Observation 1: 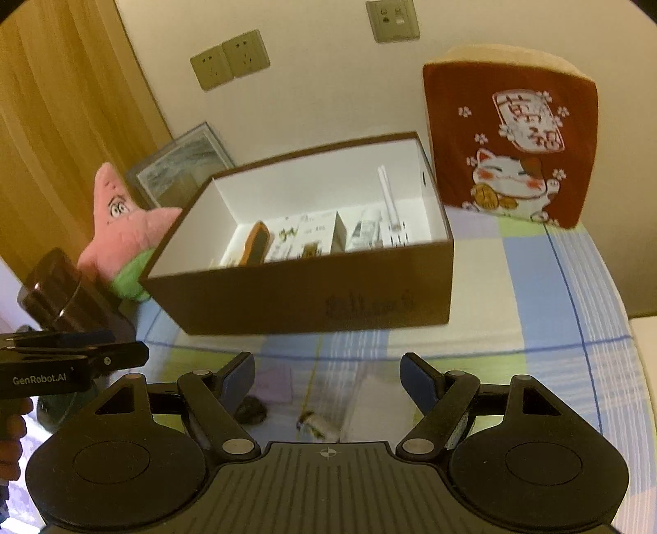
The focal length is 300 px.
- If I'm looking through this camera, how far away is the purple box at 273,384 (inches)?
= 11.8
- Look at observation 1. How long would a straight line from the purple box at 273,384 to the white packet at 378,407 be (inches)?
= 4.3
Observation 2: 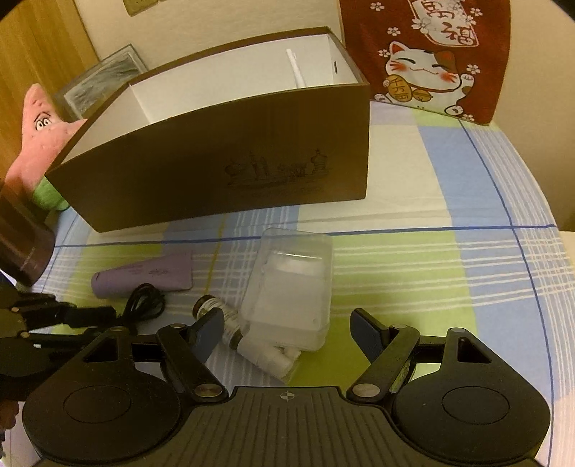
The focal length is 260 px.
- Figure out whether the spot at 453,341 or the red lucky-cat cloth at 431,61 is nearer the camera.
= spot at 453,341
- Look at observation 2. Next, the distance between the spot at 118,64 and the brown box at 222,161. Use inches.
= 20.3
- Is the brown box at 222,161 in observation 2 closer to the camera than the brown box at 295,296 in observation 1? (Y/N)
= Y
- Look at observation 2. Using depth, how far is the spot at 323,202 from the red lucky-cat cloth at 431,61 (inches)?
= 9.9
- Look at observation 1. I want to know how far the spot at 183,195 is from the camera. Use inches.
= 23.0
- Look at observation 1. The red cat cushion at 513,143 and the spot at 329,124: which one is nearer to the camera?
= red cat cushion at 513,143
